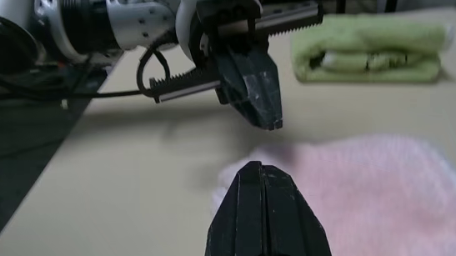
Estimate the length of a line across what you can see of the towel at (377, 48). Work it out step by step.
Real size ≈ 16.9 cm
Endpoints: (292, 48), (446, 48)
Apparent size = 446 − 292 = 154 px
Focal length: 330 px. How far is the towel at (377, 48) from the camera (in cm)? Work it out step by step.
Distance = focal length × real size / apparent size = 330 × 16.9 / 154 = 36.2 cm
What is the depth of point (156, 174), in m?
0.267
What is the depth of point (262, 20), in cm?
22.5
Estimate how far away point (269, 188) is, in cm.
10.3
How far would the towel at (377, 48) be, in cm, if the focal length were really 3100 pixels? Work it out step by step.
Distance = focal length × real size / apparent size = 3100 × 16.9 / 154 = 340.2 cm
